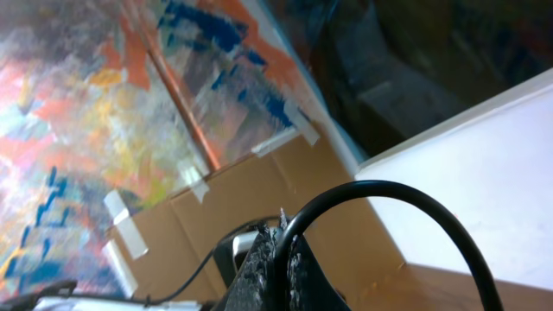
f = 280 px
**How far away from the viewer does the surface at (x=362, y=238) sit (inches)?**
~38.6 inches

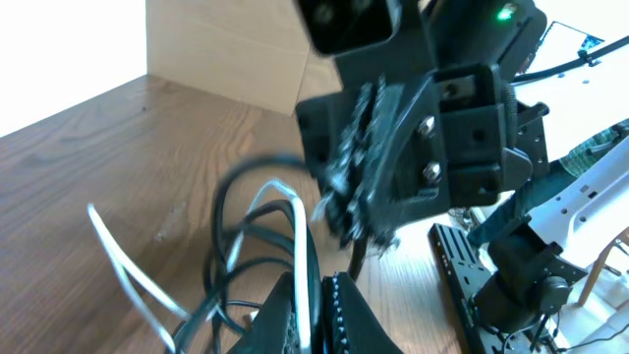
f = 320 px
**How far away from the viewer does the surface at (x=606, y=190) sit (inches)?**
~12.2 inches

